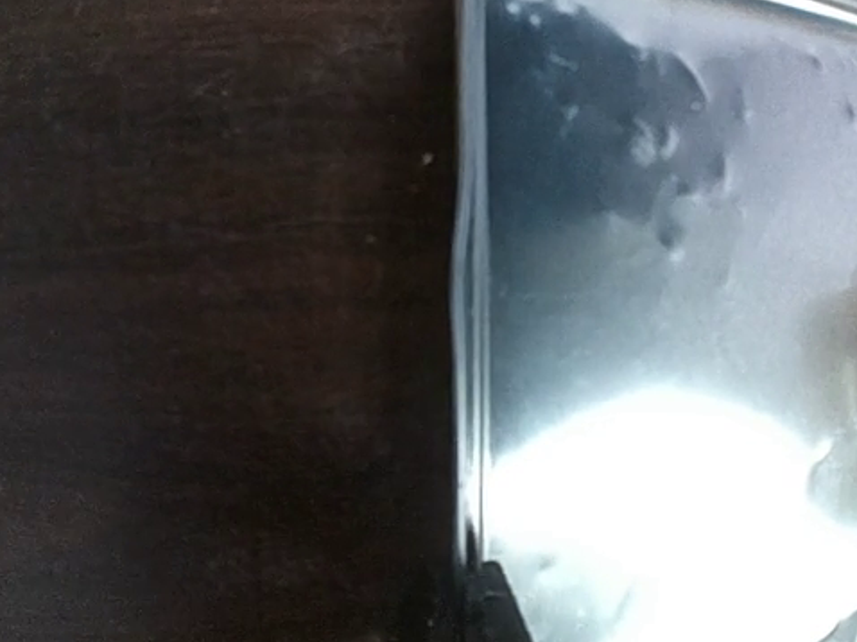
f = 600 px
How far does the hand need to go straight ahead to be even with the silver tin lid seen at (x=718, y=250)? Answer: Around 2.9cm forward.
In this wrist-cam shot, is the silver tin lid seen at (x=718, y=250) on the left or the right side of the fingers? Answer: Right, judging by the image.
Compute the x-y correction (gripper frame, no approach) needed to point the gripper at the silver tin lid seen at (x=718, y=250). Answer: You'd move 4.5cm right and 5.0cm up.
